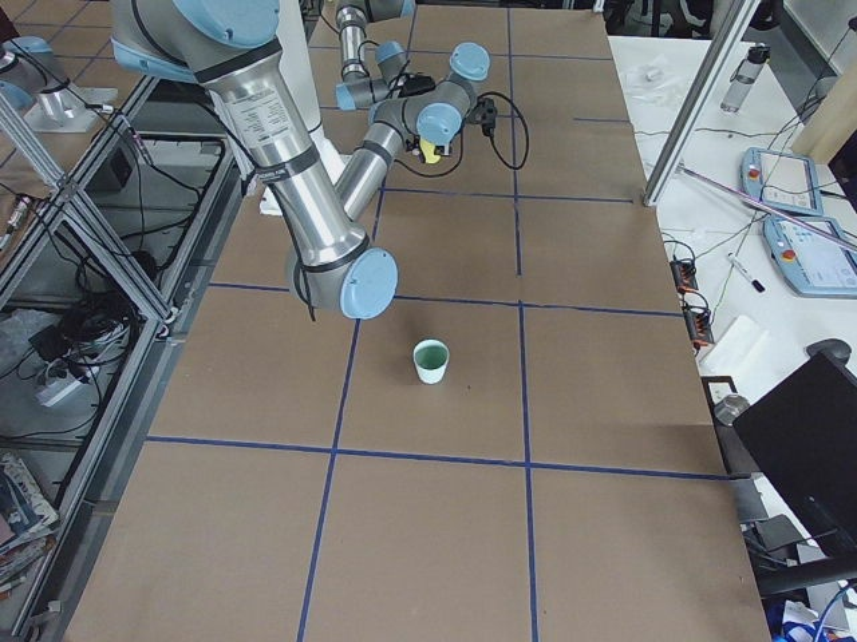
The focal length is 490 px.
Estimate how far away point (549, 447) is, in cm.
102.9
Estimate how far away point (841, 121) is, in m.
1.58
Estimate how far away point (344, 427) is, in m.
1.06
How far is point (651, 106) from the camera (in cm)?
192.0
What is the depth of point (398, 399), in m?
1.09
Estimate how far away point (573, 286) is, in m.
1.27
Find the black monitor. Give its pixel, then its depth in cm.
(798, 439), 84.1 cm
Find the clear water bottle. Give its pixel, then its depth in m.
(747, 71), 1.810 m
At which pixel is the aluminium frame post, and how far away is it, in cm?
(735, 23), 101.6 cm
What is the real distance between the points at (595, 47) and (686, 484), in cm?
172.0
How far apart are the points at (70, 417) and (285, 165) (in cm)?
173.0
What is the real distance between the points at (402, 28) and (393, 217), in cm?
111.5
